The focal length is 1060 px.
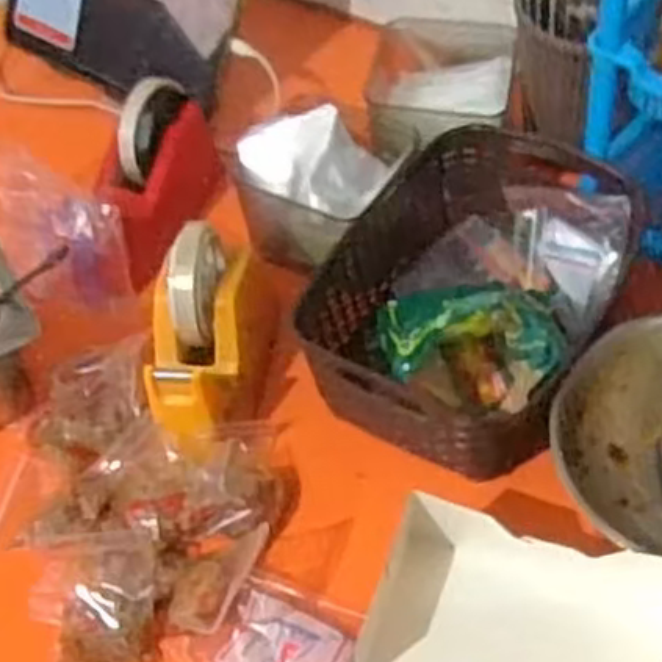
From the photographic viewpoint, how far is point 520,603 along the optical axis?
60.2cm

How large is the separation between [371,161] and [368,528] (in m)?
0.30

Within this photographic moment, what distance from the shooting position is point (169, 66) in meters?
1.00

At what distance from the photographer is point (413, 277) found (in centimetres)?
84.7

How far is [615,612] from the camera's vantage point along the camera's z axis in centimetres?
57.8

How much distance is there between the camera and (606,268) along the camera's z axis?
798 mm

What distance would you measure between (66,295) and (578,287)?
0.40m

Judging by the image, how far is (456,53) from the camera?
949 mm

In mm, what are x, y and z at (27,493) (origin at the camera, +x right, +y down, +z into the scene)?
(-210, 115, 753)

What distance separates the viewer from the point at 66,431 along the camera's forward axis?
758 millimetres

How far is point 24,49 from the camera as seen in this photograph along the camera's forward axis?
1.07 metres

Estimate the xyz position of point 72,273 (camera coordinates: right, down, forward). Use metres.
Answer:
(-0.192, -0.040, 0.830)

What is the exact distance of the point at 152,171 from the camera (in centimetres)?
88.0

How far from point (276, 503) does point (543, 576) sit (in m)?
0.20

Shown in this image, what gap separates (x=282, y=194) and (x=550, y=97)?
0.24 m

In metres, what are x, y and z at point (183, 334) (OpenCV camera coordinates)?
(-0.098, 0.004, 0.737)

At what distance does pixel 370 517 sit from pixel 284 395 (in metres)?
0.13
